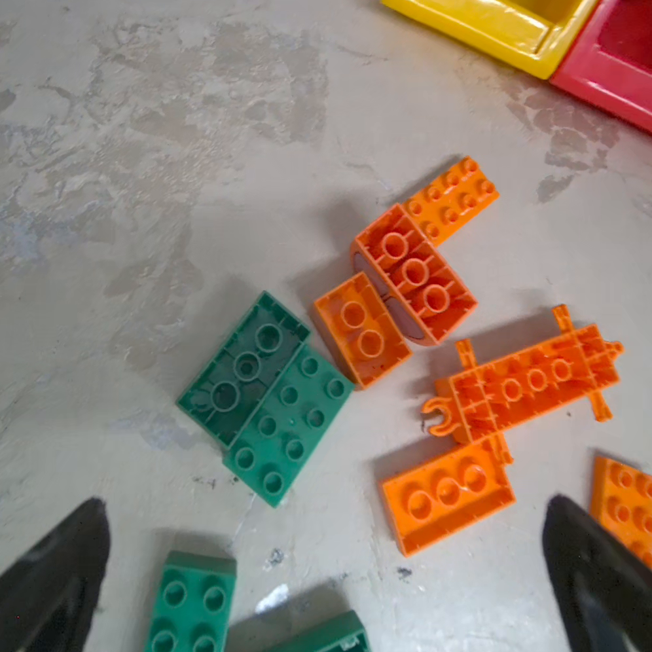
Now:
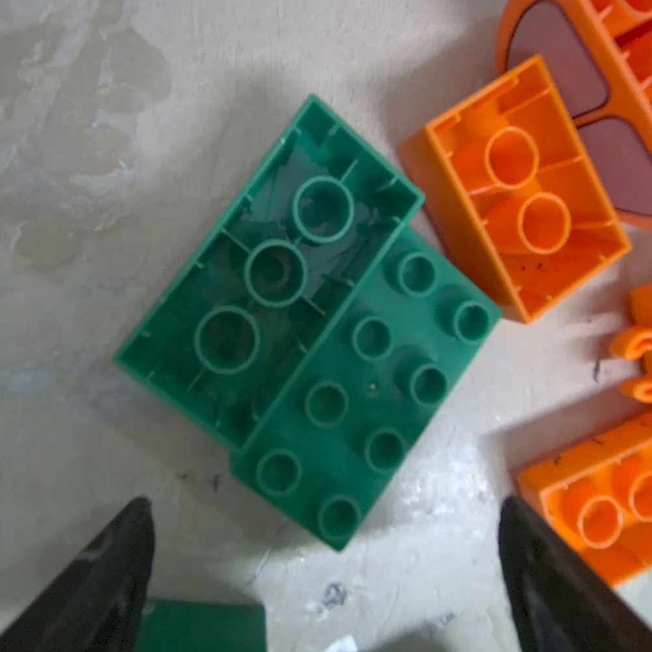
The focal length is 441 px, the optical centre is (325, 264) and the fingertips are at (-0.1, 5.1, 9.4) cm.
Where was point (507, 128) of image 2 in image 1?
[351, 301]
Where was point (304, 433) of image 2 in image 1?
[257, 439]
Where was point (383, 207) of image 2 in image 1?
[296, 336]
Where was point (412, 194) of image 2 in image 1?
[307, 330]
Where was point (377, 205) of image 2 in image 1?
[293, 336]
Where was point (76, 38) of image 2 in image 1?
[163, 265]
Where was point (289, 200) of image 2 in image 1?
[254, 334]
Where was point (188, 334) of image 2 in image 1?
[207, 393]
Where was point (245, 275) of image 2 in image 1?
[233, 367]
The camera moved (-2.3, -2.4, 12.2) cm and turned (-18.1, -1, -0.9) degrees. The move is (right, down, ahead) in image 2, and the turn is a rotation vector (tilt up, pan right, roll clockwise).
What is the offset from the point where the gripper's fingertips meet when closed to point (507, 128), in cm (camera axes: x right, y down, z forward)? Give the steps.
In image 1: (351, 301)
Lens distortion: small
With the camera's turn undone = (351, 301) rotated by (18.1, 1, 0.9) degrees = (360, 160)
Shift in x = 360 - 507 = -147 px
Pixels from centre = 360 - 325 = 35 px
Depth = (focal length · move right - pixels from centre · move ahead) / shift = (441 · (-2.3) - 35 · 12.2) / (-147) = (-1014.3 - 427) / (-147) = -1441.3 / (-147) = 9.8 cm
Right of the camera ≈ 4.1 cm
Down from the camera ≈ -2.8 cm
Offset = (right, down, depth) - fingertips = (4.1, -2.8, 9.8) - (-0.1, 5.1, 9.4) = (4.2, -7.9, 0.4) cm
Between the fingers? no
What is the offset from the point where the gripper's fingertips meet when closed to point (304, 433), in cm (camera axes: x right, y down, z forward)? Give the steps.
In image 1: (257, 439)
Lens distortion: small
With the camera's turn undone = (257, 439) rotated by (18.1, 1, 0.9) degrees = (268, 290)
Shift in y = 290 - 433 = -143 px
Pixels from centre = 290 - 264 = 26 px
Depth = (focal length · move down - pixels from centre · move ahead) / shift = (441 · (-2.4) - 26 · 12.2) / (-143) = (-1058.4 - 317.2) / (-143) = -1375.6 / (-143) = 9.6 cm
Right of the camera ≈ -0.5 cm
Down from the camera ≈ 3.5 cm
Offset = (right, down, depth) - fingertips = (-0.5, 3.5, 9.6) - (-0.1, 5.1, 9.4) = (-0.4, -1.6, 0.2) cm
Between the fingers? maybe
